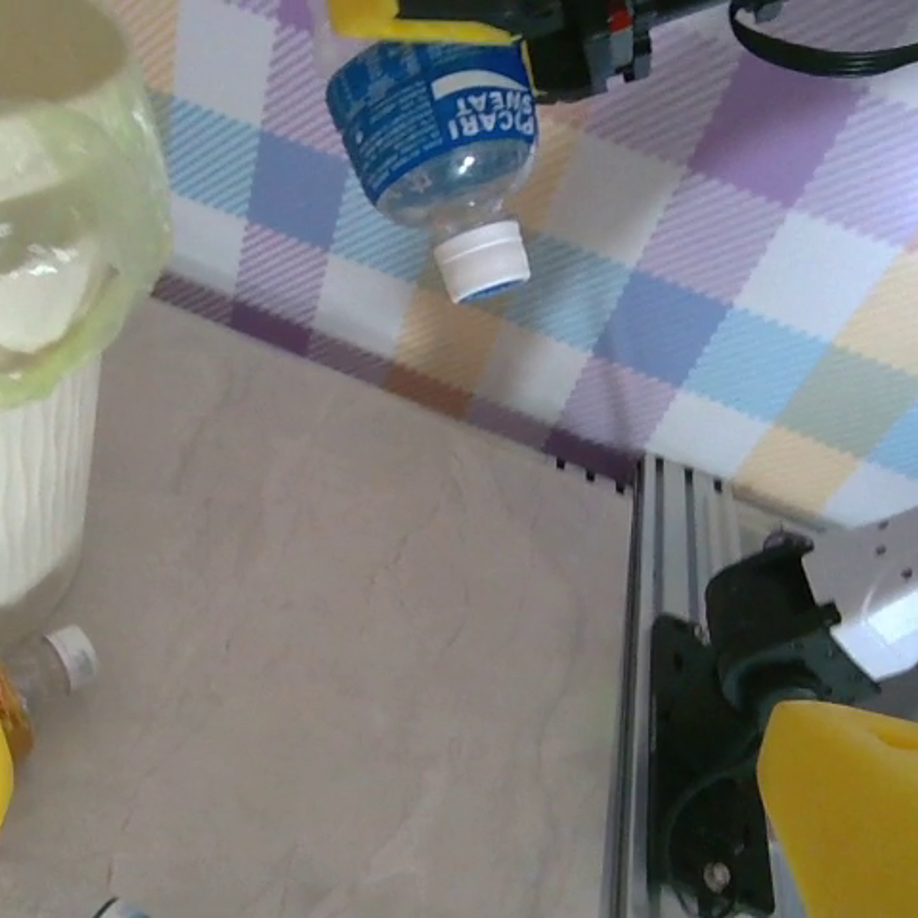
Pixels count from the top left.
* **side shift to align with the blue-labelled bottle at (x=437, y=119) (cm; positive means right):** +1.9
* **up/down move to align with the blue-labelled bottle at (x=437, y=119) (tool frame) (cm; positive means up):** +6.6
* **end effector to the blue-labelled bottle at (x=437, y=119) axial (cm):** 19.5
